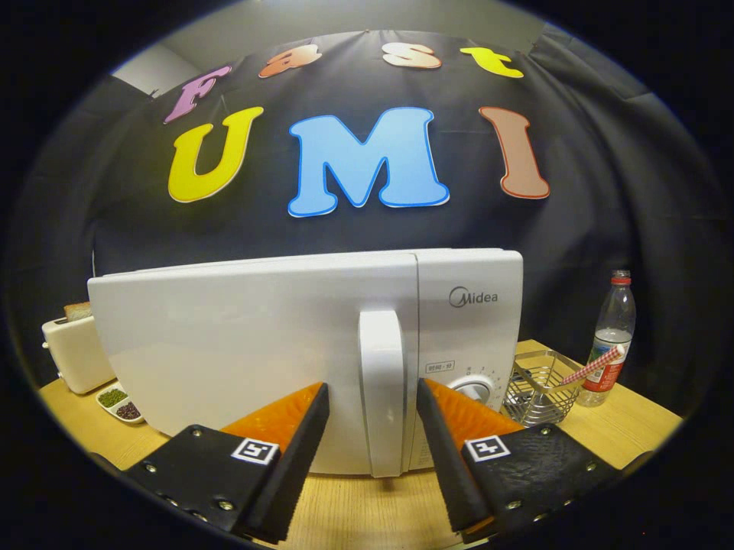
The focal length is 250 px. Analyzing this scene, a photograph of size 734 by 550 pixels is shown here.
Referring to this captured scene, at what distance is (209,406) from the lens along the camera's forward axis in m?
0.135

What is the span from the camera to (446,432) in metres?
0.076

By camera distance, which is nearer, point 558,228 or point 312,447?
point 312,447

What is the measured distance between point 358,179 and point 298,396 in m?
0.469

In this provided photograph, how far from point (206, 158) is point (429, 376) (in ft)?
2.383

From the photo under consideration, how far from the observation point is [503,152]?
44.6 centimetres

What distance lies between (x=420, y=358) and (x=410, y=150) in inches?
19.39

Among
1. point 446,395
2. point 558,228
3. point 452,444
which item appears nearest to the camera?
point 452,444

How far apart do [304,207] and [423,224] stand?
244 mm

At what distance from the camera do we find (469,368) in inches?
5.37

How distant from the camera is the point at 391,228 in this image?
47.7cm

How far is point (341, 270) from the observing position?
5.05 inches

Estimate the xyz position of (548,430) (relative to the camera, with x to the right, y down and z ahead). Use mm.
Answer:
(68, 66, 56)

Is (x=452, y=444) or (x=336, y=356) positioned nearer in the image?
(x=452, y=444)

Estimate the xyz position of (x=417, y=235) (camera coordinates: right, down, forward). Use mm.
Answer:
(98, -88, 473)

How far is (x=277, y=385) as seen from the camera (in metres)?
0.133

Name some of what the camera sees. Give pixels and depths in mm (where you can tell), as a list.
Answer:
- toaster (77, 353)
- bottle (612, 336)
- door (243, 344): 130 mm
- small dish (119, 402)
- wire basket (540, 393)
- control dial (475, 388): 135 mm

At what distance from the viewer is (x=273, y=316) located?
5.06 inches
